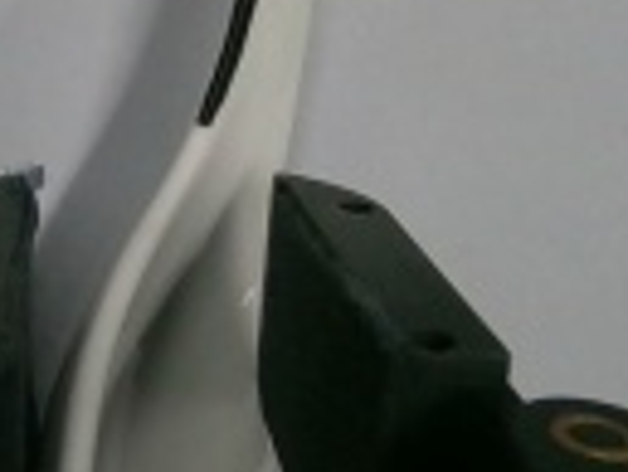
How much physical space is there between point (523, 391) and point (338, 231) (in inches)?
2.05

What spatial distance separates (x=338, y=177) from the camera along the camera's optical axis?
13.1cm

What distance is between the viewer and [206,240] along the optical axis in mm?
104

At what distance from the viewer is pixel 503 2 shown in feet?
0.49

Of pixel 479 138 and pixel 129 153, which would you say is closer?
pixel 129 153

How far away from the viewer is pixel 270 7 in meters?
0.13

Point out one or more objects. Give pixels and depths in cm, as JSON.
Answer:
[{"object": "white ceramic spoon", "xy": [172, 274], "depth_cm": 9.9}]

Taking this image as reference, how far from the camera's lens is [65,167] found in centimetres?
12.1

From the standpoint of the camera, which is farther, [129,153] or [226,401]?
[129,153]

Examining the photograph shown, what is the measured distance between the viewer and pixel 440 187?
0.14 metres

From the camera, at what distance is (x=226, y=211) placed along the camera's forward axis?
0.352ft

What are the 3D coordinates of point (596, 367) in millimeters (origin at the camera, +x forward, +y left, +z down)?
(139, -32, 16)

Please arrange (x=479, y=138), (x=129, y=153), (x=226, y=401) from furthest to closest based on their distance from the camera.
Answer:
(x=479, y=138)
(x=129, y=153)
(x=226, y=401)

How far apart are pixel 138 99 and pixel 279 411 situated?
0.05m

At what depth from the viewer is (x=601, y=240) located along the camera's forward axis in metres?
0.14

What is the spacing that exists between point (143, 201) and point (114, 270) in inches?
0.53

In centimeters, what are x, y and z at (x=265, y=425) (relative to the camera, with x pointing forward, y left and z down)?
(10.1, 0.5, 1.8)

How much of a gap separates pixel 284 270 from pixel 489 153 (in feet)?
0.18
